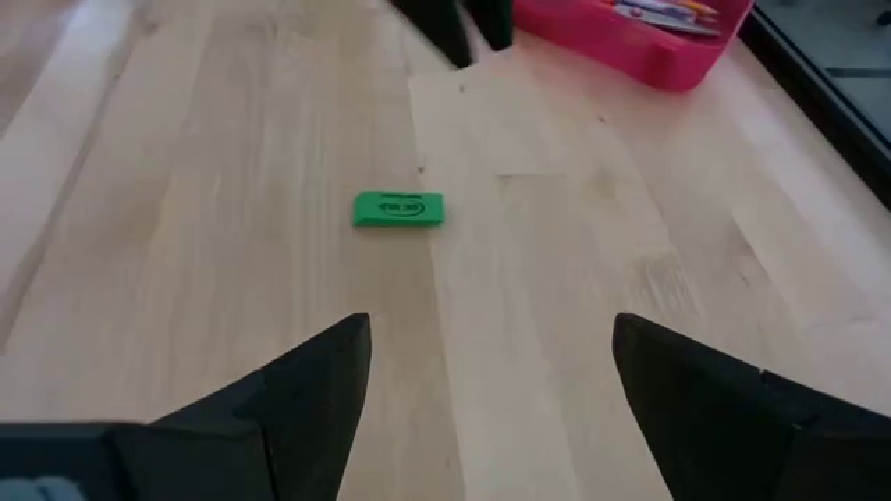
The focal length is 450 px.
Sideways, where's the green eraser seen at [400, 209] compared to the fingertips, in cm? About 3.6 cm left, I think.
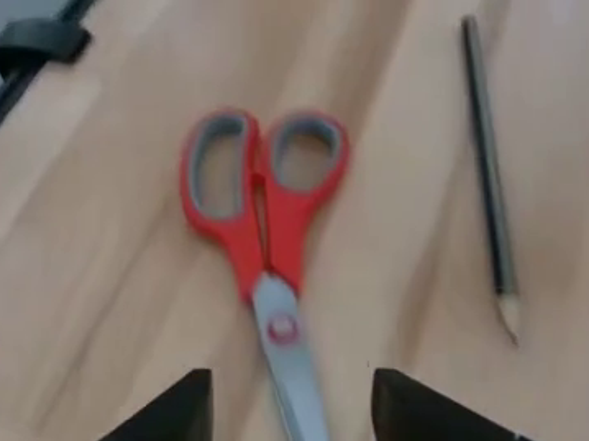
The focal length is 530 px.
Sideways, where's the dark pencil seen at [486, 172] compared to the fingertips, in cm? About 9.0 cm right, I think.
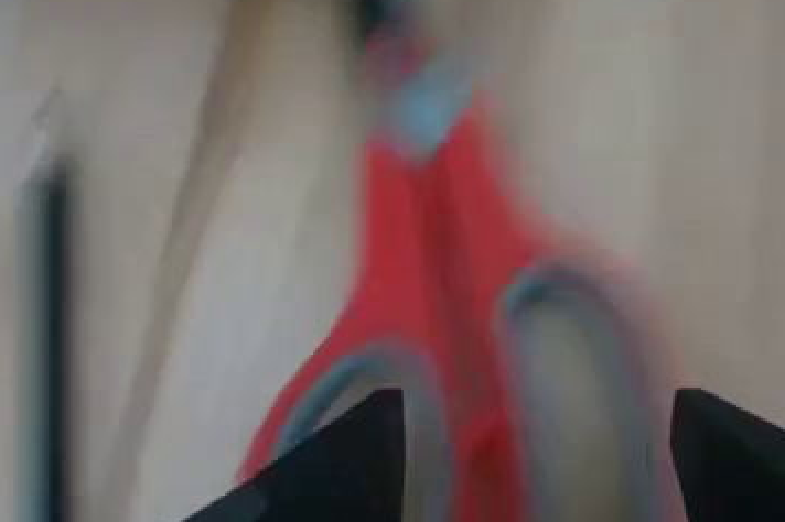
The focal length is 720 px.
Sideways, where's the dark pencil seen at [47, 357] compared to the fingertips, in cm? About 9.0 cm left, I think.
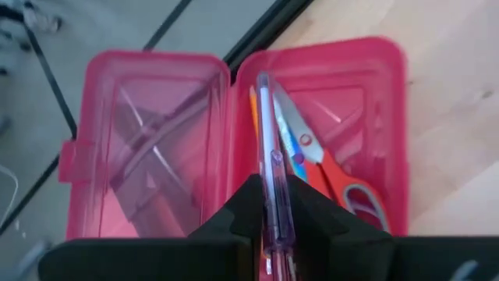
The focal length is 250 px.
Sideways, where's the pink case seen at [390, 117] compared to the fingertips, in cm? About 10.8 cm right, I think.
